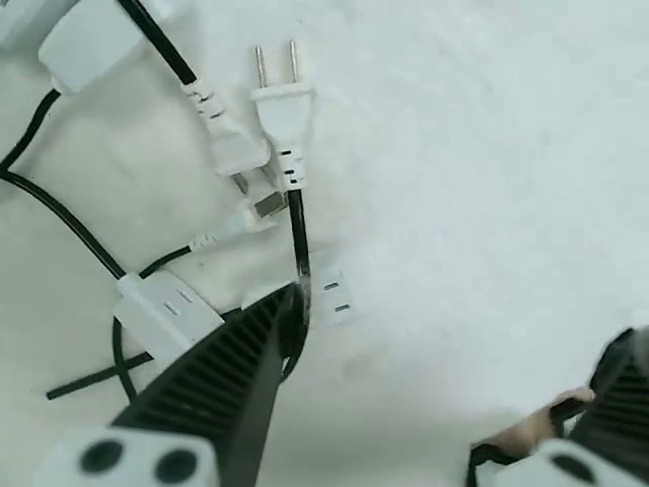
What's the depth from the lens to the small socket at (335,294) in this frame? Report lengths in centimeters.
Somewhere near 21.8 centimeters.
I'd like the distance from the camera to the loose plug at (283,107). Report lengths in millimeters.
It's 181 millimeters away.
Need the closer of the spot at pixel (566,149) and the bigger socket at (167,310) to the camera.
The spot at pixel (566,149) is closest.
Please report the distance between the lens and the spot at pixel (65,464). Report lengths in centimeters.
Close to 7.0 centimeters.
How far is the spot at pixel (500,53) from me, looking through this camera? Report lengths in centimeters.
It's roughly 16.7 centimeters from the lens.
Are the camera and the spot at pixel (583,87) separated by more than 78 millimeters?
Yes.
